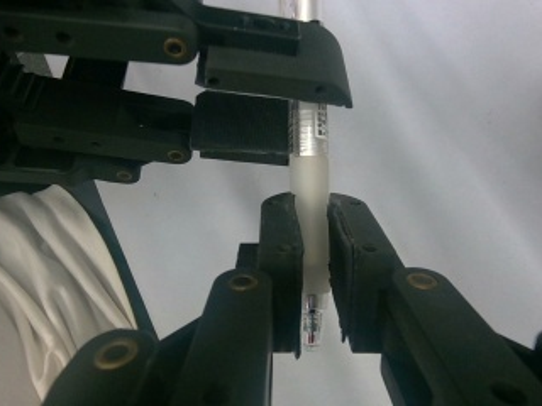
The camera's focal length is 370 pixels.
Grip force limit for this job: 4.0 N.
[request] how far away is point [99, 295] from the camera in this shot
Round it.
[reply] 24 cm.
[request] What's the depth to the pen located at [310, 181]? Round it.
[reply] 9 cm.
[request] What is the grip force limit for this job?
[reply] 4.0 N
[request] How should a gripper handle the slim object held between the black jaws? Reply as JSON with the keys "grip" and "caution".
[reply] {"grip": "hold it gently around the barrel with the jaws on opposite sides", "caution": "do not squeeze hard or bend it, as the plastic could crack"}
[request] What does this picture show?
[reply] Two black robot grippers hold a clear and whitish pen above a white surface, with some rumpled white fabric at the left.
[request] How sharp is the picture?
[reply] Slightly soft and grainy
